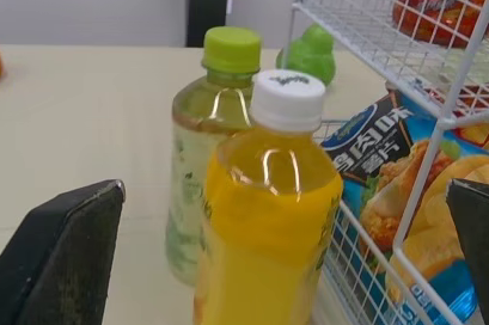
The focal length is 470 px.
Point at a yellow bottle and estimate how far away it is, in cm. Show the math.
Position in the image: (264, 234)
Opposite edges: (204, 208), (330, 238)
Apparent size = √((330 - 204)² + (238 - 208)²) = 130 px
Actual size ≈ 6.0 cm
Depth = focal length · actual size / apparent size = 470 · 6.0 / 130 = 21.7 cm
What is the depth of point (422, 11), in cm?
28.3
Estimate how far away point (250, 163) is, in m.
0.205
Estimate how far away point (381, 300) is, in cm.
27.0
